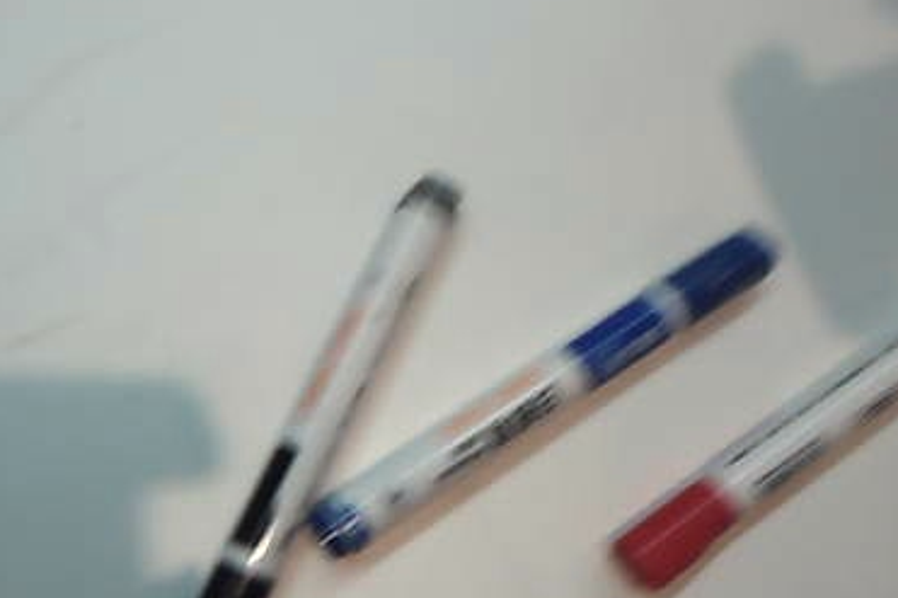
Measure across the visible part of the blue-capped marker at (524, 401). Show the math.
True size ≈ 14.4 cm
Edge pixels: (318, 539), (767, 240)
Apparent size = √((767 - 318)² + (539 - 240)²) = 539 px
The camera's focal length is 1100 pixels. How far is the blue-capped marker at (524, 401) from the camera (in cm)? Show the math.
Depth = focal length · true size / apparent size = 1100 · 14.4 / 539 = 29.4 cm
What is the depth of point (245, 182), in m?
0.293
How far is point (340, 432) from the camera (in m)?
0.281
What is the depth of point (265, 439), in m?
0.283
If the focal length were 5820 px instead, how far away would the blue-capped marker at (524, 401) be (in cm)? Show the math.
Depth = focal length · true size / apparent size = 5820 · 14.4 / 539 = 155.5 cm
